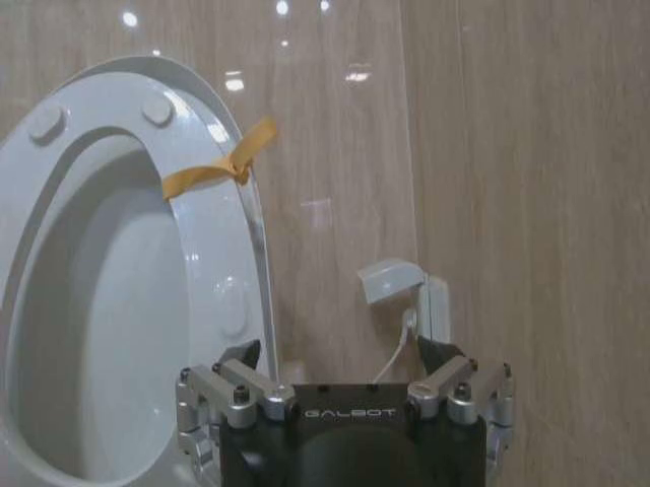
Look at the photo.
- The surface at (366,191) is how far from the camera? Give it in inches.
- Roughly 28.3 in
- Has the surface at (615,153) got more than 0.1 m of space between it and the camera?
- Yes
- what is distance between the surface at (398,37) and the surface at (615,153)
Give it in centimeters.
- Roughly 56.6 cm
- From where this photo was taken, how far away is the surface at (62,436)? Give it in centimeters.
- Roughly 39.4 cm
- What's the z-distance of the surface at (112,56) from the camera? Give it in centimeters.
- Roughly 69.4 cm
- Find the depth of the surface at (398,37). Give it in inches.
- Roughly 29.1 in
